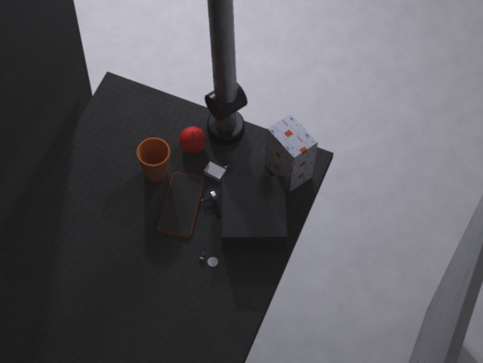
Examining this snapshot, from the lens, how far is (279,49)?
3.309 m

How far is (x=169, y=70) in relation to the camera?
10.690ft

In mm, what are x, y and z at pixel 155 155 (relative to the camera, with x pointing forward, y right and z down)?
(2292, -199, -61)

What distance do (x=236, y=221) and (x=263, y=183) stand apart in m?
0.113

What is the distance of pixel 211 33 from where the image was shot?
203.6 cm

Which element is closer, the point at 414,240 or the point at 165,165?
the point at 165,165

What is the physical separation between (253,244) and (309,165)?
224 mm

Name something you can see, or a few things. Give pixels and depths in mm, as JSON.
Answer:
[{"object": "block", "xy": [214, 172], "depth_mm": 2291}, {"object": "phone", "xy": [181, 205], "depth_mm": 2255}]

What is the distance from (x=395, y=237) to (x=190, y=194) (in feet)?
3.033

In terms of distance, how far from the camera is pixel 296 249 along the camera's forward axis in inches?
116.06

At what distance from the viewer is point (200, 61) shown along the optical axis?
3279 mm

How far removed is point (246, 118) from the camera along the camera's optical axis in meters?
3.173

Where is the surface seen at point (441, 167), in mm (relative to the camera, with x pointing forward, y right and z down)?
(3097, 630, -44)

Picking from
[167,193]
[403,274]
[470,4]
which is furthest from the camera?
[470,4]

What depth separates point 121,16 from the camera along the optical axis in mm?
3365

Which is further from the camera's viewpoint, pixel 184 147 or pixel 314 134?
pixel 314 134

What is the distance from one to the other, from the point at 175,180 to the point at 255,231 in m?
0.248

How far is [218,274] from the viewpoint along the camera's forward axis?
7.158 feet
